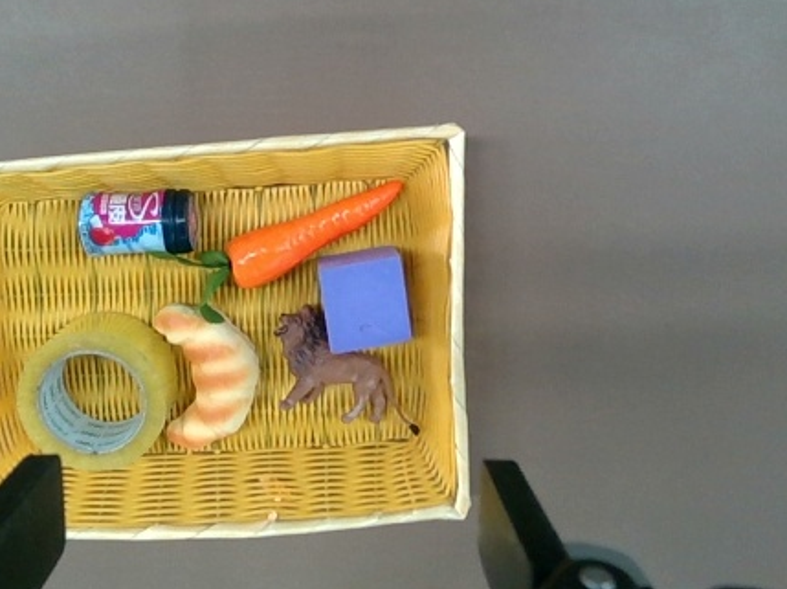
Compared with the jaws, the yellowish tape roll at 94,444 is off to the left.
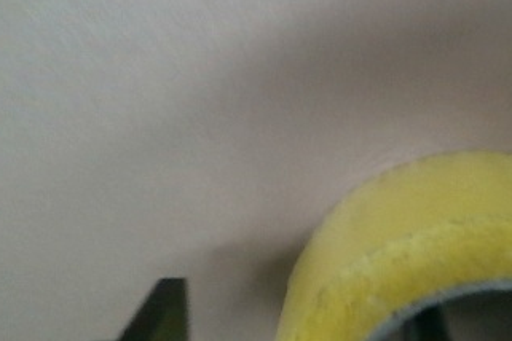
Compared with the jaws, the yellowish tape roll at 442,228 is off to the right.
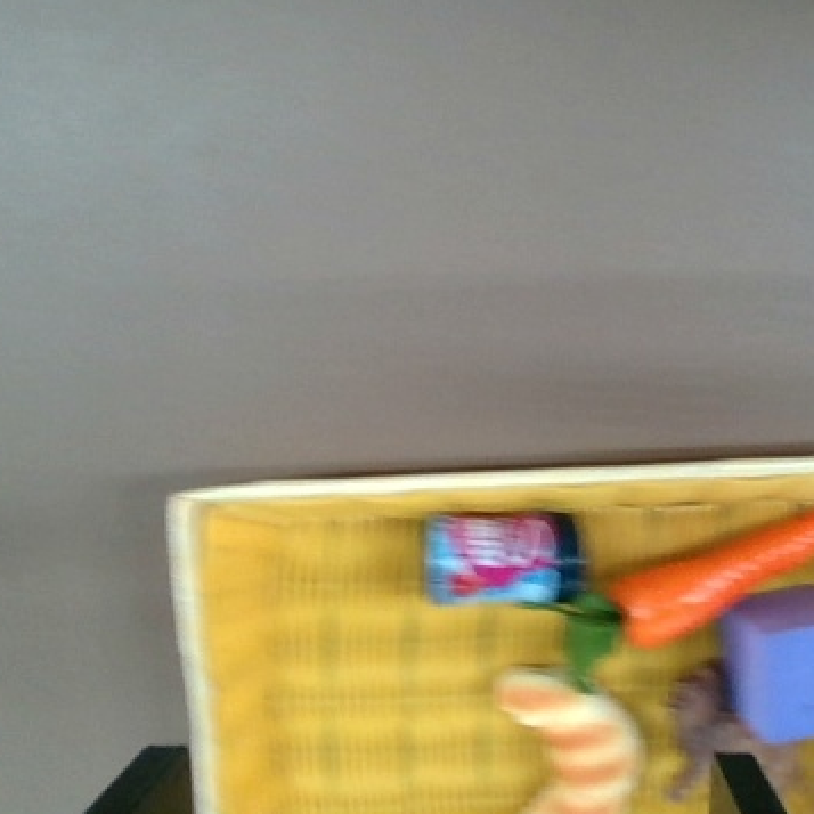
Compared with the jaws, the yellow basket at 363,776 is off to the left.
